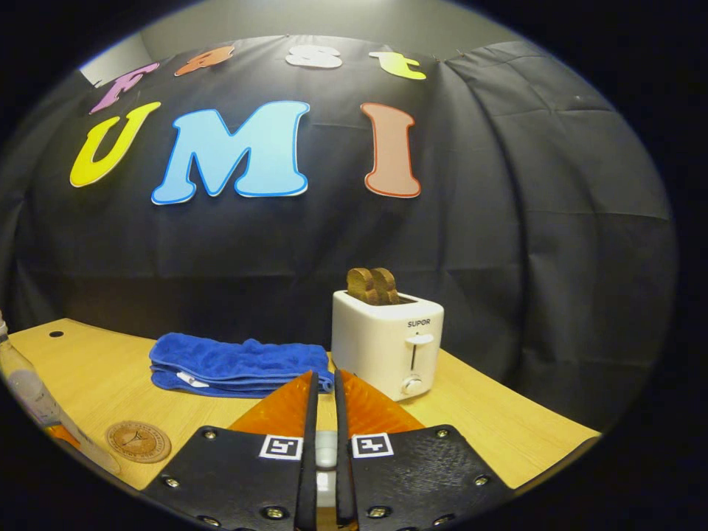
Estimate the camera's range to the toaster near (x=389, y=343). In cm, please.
Relative to the camera, the toaster near (x=389, y=343) sits at a depth of 27.6 centimeters.
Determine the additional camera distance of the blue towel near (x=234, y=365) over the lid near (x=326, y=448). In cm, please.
The distance from the camera to the blue towel near (x=234, y=365) exceeds that to the lid near (x=326, y=448) by 25.7 centimeters.
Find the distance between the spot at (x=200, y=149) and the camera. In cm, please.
The spot at (x=200, y=149) is at a depth of 39.0 centimeters.
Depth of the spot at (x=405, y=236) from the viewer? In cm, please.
The estimated depth of the spot at (x=405, y=236) from the camera is 54.9 centimeters.
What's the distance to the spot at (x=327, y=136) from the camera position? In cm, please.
The range from the camera to the spot at (x=327, y=136) is 48.1 centimeters.
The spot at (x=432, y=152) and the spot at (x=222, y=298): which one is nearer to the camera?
In this photo, of the spot at (x=432, y=152) and the spot at (x=222, y=298), the one closer to the camera is the spot at (x=222, y=298).
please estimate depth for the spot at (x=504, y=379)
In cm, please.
By my estimate, the spot at (x=504, y=379) is 46.0 centimeters from the camera.
